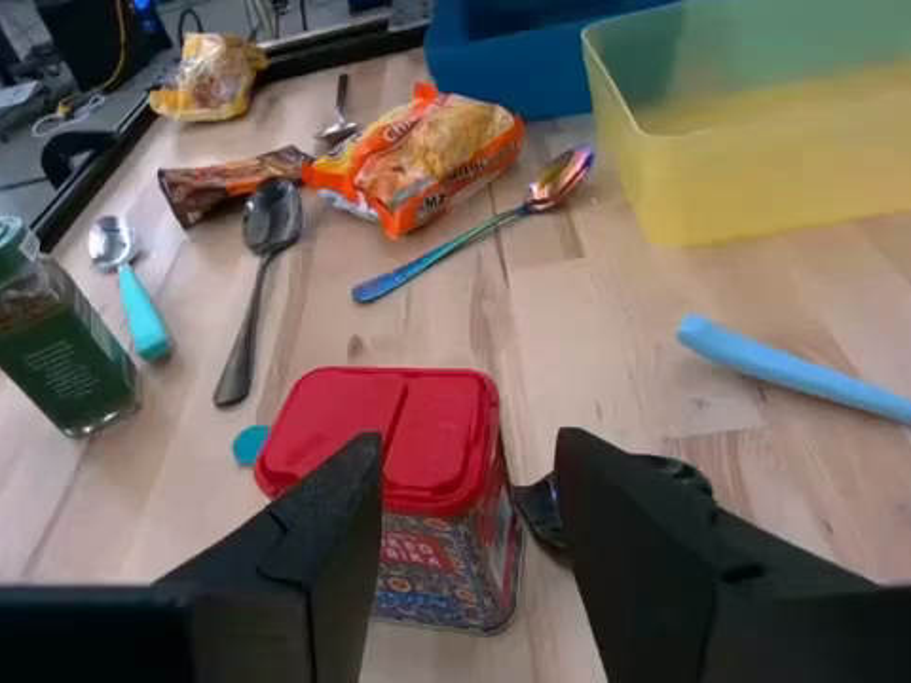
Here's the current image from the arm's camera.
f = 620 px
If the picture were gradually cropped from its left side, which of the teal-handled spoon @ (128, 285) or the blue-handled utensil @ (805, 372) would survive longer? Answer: The blue-handled utensil
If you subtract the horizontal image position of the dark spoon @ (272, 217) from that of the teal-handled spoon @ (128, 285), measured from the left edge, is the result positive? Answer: No
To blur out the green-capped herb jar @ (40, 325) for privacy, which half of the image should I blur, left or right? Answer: Left
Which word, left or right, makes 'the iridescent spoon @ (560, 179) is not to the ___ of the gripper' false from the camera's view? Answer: Right
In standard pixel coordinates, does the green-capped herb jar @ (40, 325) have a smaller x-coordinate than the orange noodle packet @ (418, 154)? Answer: Yes
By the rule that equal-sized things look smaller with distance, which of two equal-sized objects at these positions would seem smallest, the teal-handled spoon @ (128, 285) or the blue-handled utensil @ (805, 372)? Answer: The teal-handled spoon
